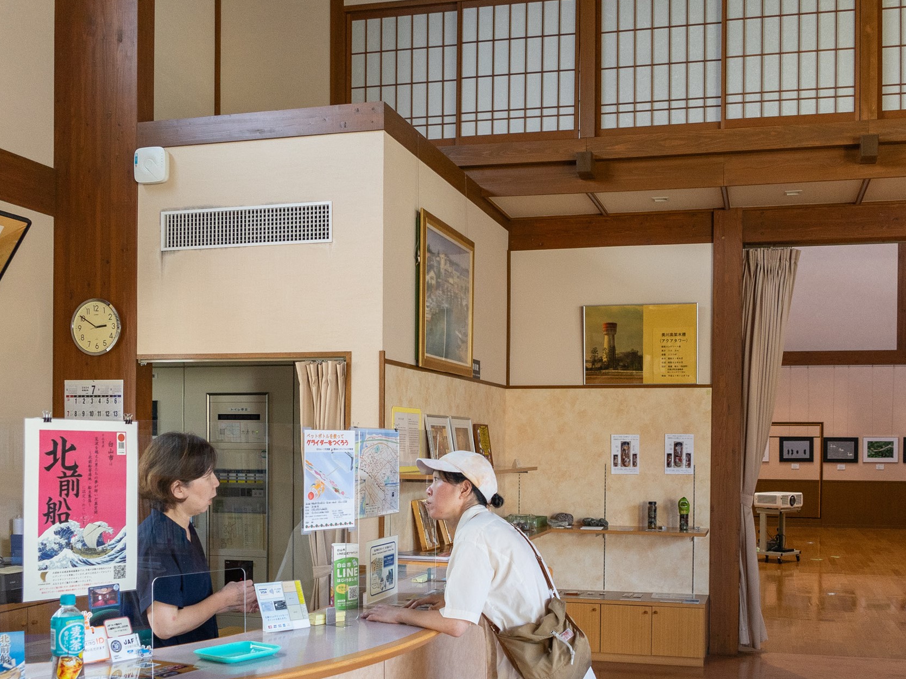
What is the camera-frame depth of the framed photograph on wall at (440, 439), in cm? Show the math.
Edge pixels: (435, 415), (439, 458)
True span parallel to the image plane ≈ 25.8 cm
Apparent span = √((439 - 435)² + (458 - 415)²) = 43 px
Focal length ≈ 1000 px
Depth = focal length · true span / apparent span = 1000 · 25.8 / 43 = 600.0 cm
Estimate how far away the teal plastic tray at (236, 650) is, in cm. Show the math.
Edge pixels: (201, 659), (275, 644)
True span parallel to the image plane ≈ 21.7 cm
Apparent span = √((275 - 201)² + (659 - 644)²) = 76 px
Depth = focal length · true span / apparent span = 1000 · 21.7 / 76 = 285.5 cm
